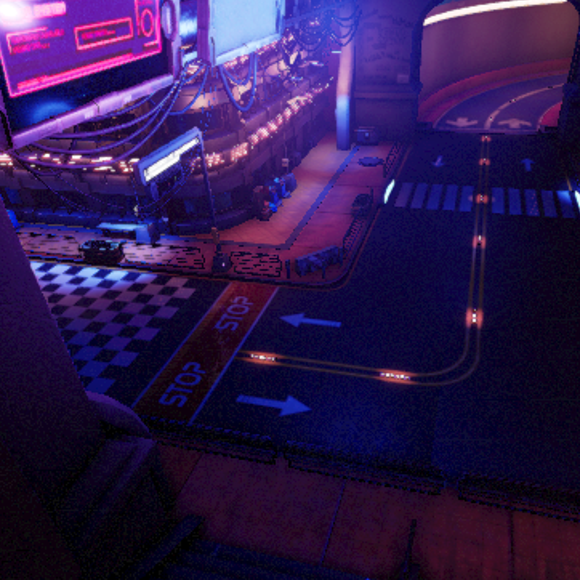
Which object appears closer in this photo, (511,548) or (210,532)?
(511,548)

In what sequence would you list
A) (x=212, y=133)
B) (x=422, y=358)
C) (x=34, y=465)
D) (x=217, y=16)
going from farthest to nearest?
(x=212, y=133)
(x=422, y=358)
(x=217, y=16)
(x=34, y=465)

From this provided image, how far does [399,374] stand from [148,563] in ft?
37.7

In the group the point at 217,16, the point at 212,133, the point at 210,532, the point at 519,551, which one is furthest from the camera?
the point at 212,133

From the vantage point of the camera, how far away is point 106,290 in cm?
2768

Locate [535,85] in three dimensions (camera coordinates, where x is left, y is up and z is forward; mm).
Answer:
(-30180, 24458, 63105)

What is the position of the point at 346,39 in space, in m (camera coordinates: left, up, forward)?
(-4.75, 19.52, 42.71)

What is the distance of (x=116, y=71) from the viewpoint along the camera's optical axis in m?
13.4

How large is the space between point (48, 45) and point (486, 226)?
25.9 metres

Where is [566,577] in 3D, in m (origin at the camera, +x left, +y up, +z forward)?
(-7.29, -7.58, 12.21)

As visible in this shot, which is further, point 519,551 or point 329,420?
point 329,420

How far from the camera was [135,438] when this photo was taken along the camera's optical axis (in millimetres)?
12701

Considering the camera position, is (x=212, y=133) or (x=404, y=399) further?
(x=212, y=133)

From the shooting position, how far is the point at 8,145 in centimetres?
1060

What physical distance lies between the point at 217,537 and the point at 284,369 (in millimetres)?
7855

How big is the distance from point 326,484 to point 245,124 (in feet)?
77.6

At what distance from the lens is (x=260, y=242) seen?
1213 inches

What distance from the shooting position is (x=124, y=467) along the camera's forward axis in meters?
11.9

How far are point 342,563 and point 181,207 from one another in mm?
23810

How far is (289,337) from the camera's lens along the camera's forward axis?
2281cm

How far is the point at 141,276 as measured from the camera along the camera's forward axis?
28.7m

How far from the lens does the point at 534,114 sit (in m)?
52.0

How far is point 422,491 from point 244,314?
12.5 meters
